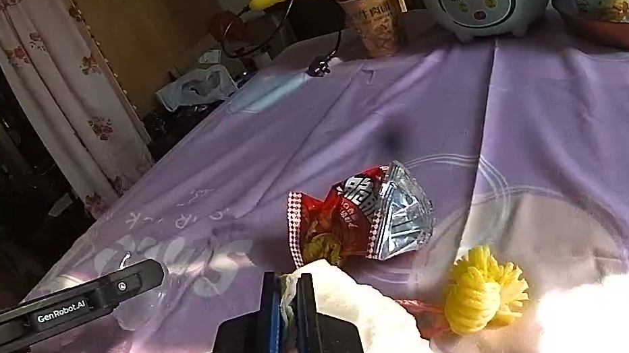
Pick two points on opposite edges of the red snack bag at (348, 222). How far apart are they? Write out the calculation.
Real size ≈ 11.4 cm
Edge pixels: (287, 241), (428, 198)
Size in pixels = √((428 - 287)² + (241 - 198)²) = 147 px
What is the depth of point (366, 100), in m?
0.542
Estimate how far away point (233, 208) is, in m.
0.450
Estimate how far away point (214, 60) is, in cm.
215.9
